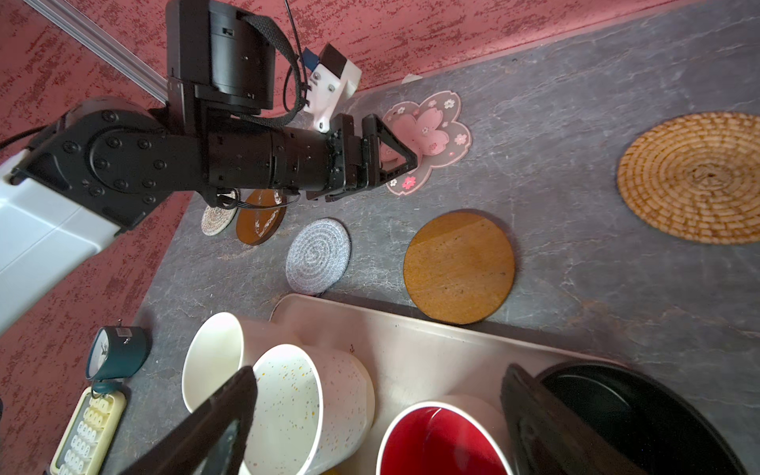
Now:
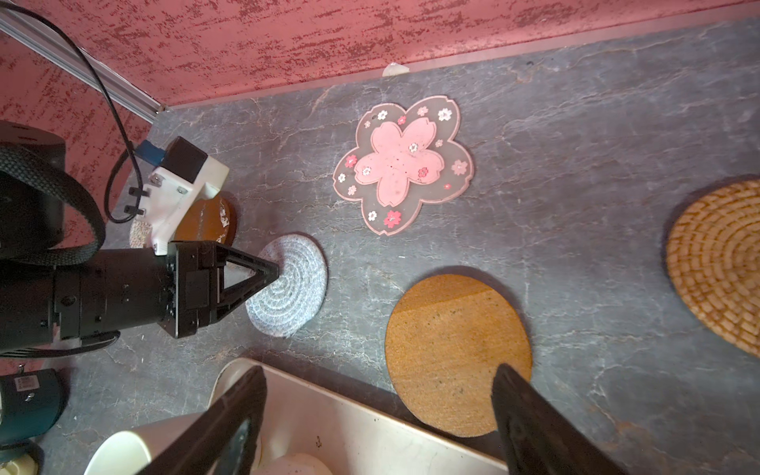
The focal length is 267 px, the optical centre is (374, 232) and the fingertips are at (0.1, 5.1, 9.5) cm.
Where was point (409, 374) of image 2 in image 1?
[421, 286]
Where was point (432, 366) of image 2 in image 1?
[439, 278]
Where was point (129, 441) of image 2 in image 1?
[223, 322]
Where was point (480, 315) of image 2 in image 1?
[476, 237]
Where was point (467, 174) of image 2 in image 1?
[466, 143]
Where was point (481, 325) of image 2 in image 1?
[477, 244]
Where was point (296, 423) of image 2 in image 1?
[335, 337]
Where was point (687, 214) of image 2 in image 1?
[632, 147]
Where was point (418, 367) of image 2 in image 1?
[428, 280]
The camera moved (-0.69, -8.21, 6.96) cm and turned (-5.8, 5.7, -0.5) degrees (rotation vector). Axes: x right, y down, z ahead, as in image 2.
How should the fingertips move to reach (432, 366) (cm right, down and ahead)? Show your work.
Match in image 1: (439, 278)
Lens distortion: small
With the camera's turn undone = (439, 278) rotated by (5.8, -5.7, 0.5) degrees = (411, 250)
Disparity in y = 250 - 366 = -116 px
Pixels from centre = 250 - 232 = 18 px
Depth = (focal length * move down - pixels from centre * move ahead) / disparity = (267 * (-8.21) - 18 * 6.96) / (-116) = (-2192.07 - 125.28) / (-116) = -2317.35 / (-116) = 20.0 cm
Right of the camera: about 4.4 cm
Down from the camera: about 9.4 cm
Offset = (right, down, depth) - fingertips = (4.4, 9.4, 20.0) - (0.1, 5.1, 9.5) = (4.3, 4.3, 10.5) cm
Between the fingers? no
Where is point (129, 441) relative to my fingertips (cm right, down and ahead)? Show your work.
Match in image 1: (223, 322)
Lens distortion: small
With the camera's turn undone = (223, 322) rotated by (5.8, -5.7, 0.5) degrees = (190, 296)
Disparity in y = 296 - 441 = -145 px
Pixels from centre = 296 - 232 = 64 px
Depth = (focal length * move down - pixels from centre * move ahead) / disparity = (267 * (-8.21) - 64 * 6.96) / (-145) = (-2192.07 - 445.44) / (-145) = -2637.51 / (-145) = 18.2 cm
Right of the camera: about -16.8 cm
Down from the camera: about 13.4 cm
Offset = (right, down, depth) - fingertips = (-16.8, 13.4, 18.2) - (0.1, 5.1, 9.5) = (-16.9, 8.3, 8.7) cm
Between the fingers? no
